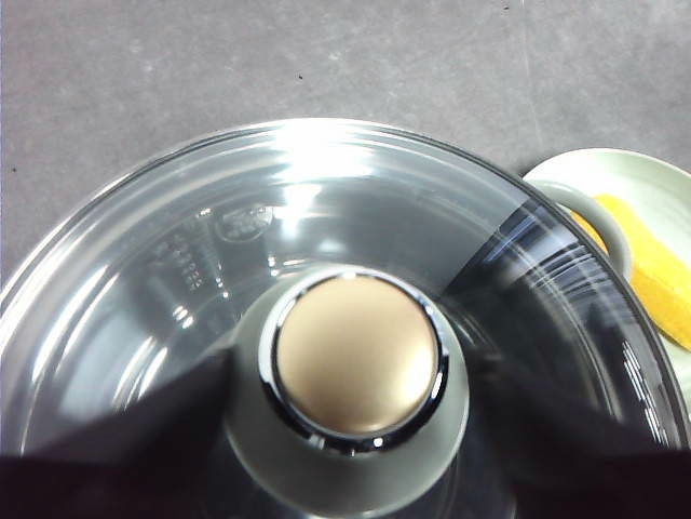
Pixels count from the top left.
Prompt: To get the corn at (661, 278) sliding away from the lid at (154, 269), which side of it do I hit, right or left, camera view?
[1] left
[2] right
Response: 1

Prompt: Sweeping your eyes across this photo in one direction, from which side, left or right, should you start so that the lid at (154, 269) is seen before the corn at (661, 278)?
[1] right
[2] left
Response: 2

